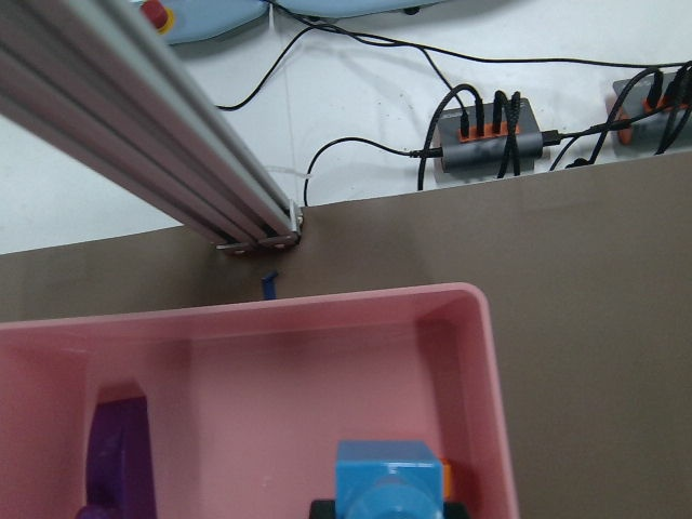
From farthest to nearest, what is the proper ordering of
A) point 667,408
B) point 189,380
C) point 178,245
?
point 178,245 → point 189,380 → point 667,408

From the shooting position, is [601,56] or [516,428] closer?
[516,428]

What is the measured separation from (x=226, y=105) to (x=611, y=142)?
0.408m

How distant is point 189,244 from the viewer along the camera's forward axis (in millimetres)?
420

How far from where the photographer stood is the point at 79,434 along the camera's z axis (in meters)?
0.396

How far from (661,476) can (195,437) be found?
1.096 ft

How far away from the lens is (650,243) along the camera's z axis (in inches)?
14.60

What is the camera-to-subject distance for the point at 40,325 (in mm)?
317

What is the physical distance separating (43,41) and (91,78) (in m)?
0.022

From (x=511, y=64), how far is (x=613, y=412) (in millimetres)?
362

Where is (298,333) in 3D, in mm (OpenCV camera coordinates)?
(-38, 59, 391)

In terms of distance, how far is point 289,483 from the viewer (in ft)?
1.209

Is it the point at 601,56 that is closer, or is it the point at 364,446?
the point at 364,446

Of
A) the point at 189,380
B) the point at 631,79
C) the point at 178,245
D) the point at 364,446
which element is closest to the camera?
the point at 364,446

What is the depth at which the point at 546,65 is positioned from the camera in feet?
1.721

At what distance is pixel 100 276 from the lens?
426 millimetres

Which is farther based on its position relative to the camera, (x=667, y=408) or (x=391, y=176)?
(x=391, y=176)

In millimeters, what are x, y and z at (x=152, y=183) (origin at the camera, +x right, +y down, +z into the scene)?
(-103, -40, 265)

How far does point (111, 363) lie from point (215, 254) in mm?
122

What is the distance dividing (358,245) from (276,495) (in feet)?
0.647

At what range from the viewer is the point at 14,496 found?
332 millimetres

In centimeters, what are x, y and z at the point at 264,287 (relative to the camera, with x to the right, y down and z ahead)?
(-6.7, 2.4, 40.3)

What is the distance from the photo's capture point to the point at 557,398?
35.7 centimetres
